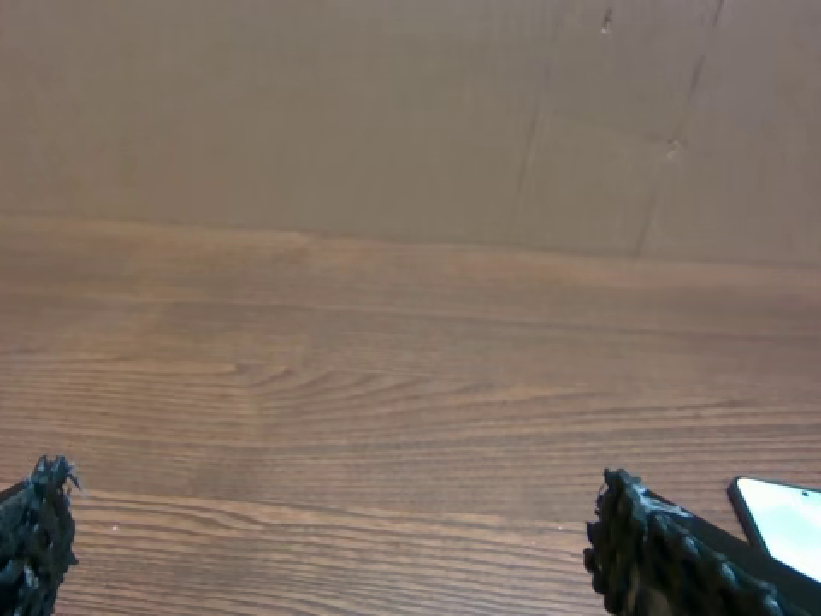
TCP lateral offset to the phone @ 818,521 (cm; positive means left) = -25.9
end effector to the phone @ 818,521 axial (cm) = 14.7
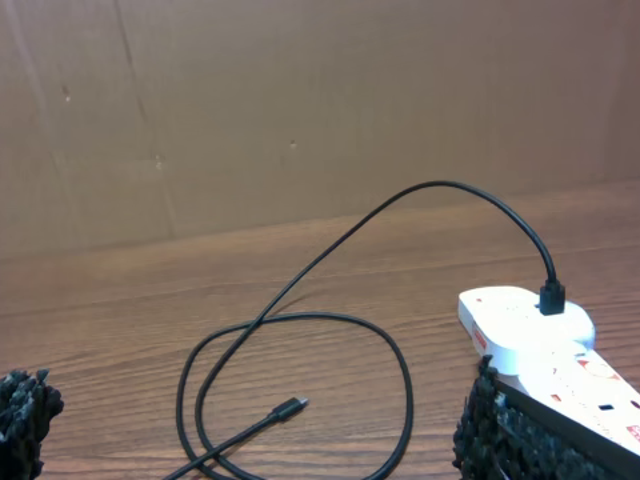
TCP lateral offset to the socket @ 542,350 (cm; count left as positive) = -18.0
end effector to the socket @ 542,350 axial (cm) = 15.0
